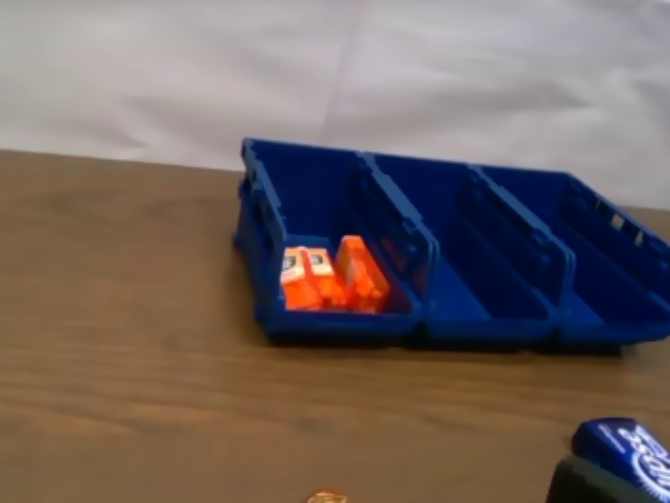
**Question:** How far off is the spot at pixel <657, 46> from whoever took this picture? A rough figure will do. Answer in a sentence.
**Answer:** The spot at pixel <657, 46> appears at a camera distance of 673 mm.

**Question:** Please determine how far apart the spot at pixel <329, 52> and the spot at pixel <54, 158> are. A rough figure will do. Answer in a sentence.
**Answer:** As the crow flies, the spot at pixel <329, 52> to the spot at pixel <54, 158> is 277 mm.

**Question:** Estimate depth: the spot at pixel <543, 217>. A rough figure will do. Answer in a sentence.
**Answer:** The camera is separated from the spot at pixel <543, 217> by 572 mm.

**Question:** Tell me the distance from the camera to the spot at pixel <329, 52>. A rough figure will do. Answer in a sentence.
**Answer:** Seen from the camera, the spot at pixel <329, 52> lies at a depth of 577 mm.

